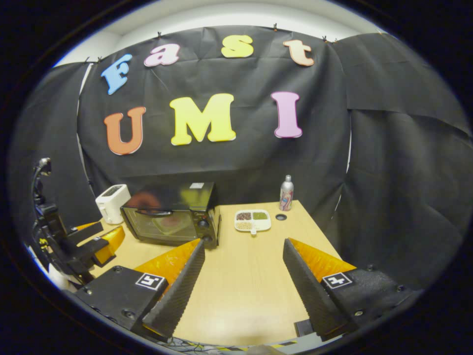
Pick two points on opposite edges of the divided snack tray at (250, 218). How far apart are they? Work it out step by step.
True size ≈ 15.7 cm
Edge pixels: (234, 220), (270, 220)
Size in pixels = 270 − 234 = 36 px
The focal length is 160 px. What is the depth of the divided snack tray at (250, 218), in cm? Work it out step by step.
Depth = focal length × true size ÷ size in pixels = 160 × 15.7 ÷ 36 = 69.8 cm
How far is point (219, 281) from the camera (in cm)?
37.8
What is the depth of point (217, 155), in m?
0.847
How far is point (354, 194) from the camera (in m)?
0.833
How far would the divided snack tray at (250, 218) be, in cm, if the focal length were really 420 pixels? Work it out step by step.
Depth = focal length × true size ÷ size in pixels = 420 × 15.7 ÷ 36 = 183.2 cm
